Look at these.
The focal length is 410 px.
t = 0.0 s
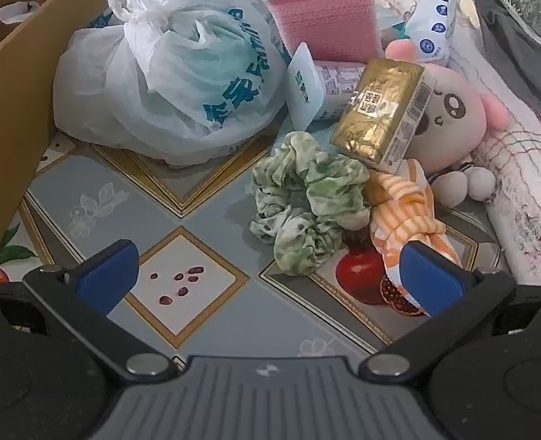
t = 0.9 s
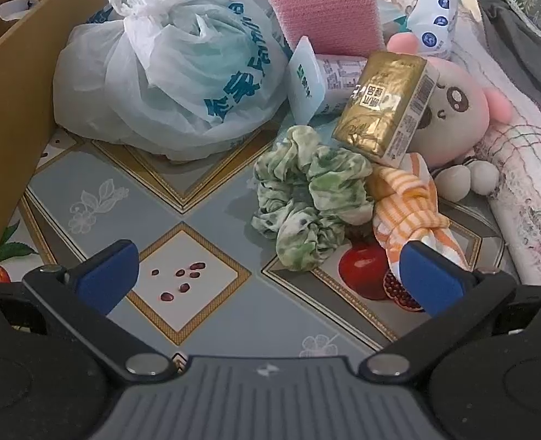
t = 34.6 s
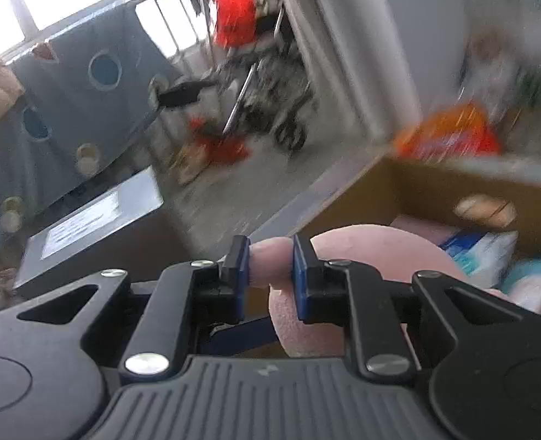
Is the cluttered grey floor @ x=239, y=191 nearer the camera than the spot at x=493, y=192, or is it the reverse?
spot at x=493, y=192
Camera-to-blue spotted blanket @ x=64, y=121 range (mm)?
2033
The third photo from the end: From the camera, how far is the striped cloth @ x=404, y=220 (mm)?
246
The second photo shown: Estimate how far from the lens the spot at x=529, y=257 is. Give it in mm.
242
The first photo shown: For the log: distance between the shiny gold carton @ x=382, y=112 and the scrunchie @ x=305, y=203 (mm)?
79
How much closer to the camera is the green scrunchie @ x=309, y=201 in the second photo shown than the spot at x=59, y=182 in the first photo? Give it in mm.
43
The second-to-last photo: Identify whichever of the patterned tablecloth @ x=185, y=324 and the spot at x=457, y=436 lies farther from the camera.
patterned tablecloth @ x=185, y=324
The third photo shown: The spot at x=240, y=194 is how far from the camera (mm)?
1867
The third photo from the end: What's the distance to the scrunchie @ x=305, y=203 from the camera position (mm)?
274
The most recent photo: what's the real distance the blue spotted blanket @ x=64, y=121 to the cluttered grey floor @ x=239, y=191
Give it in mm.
1087
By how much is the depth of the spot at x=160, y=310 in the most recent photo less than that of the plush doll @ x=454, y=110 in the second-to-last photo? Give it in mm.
193
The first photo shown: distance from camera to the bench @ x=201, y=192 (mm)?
313
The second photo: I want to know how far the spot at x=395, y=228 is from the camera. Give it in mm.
243
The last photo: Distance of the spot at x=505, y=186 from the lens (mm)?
386
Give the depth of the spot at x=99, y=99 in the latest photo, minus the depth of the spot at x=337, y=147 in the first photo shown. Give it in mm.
1836
